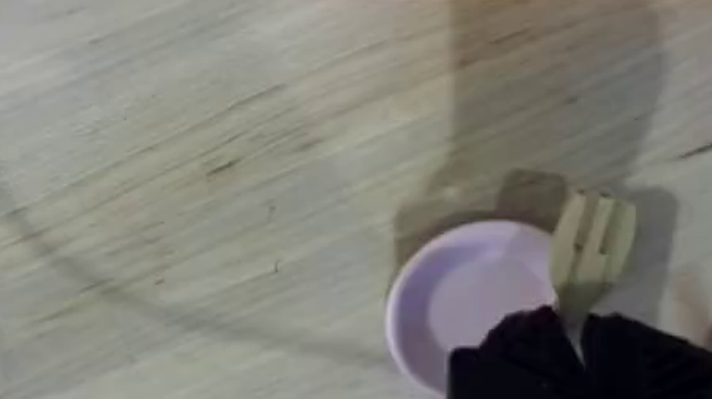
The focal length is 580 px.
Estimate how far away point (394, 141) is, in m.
0.197
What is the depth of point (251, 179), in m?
0.197
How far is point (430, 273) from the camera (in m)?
0.211
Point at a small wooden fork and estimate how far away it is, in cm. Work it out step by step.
Pixel: (593, 236)
Edges: (551, 243), (621, 271)
Apparent span = √((621 - 551)² + (271 - 243)²) = 75 px
Actual span ≈ 2.6 cm
Depth = focal length × actual span / apparent span = 580 × 2.6 / 75 = 20.1 cm
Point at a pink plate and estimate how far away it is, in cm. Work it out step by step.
Pixel: (473, 279)
Edges: (392, 354), (539, 231)
Apparent span = √((539 - 392)² + (354 - 231)²) = 192 px
Actual span ≈ 7.2 cm
Depth = focal length × actual span / apparent span = 580 × 7.2 / 192 = 21.8 cm
